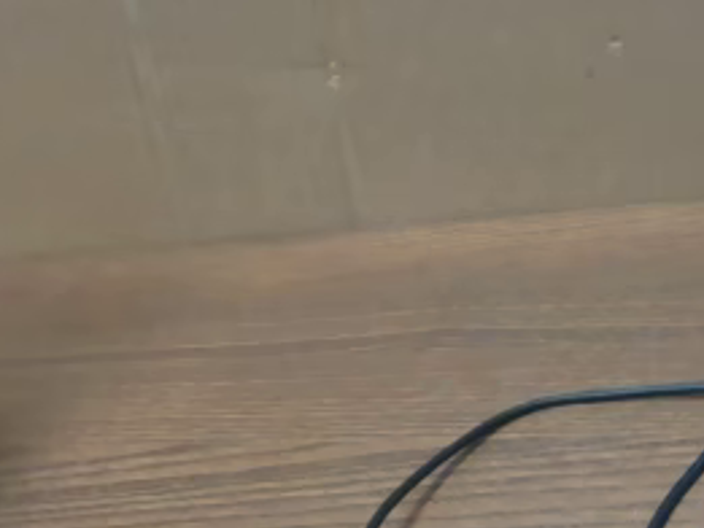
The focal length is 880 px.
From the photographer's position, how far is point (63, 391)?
0.521 metres

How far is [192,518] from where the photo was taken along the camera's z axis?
0.397 metres

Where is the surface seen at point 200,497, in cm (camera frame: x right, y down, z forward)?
(-7.0, 10.9, 41.0)

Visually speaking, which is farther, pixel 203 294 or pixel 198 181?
pixel 198 181

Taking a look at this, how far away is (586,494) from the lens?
364mm

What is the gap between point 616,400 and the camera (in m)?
0.416

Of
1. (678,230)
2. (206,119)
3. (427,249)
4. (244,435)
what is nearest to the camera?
(244,435)

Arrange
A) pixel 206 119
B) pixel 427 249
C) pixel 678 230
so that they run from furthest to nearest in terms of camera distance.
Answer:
pixel 206 119
pixel 427 249
pixel 678 230

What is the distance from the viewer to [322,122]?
63.2 centimetres

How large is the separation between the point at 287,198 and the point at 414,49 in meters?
0.149

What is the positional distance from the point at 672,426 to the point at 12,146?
0.542 m

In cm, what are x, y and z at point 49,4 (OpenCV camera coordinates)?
(-22.1, -19.1, 64.0)

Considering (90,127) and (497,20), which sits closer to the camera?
(497,20)

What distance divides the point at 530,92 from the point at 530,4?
0.193 ft

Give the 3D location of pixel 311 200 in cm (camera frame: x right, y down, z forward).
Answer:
(-3.0, -4.8, 66.0)

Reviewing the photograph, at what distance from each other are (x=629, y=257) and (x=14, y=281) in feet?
1.533

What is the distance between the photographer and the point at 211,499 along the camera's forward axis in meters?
0.406

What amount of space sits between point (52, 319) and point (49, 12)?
226 mm

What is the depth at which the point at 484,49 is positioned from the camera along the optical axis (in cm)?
58.6

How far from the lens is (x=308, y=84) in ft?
2.043

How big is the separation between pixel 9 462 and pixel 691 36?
1.570ft

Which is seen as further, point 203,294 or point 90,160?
point 90,160

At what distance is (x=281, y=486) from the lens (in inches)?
15.92
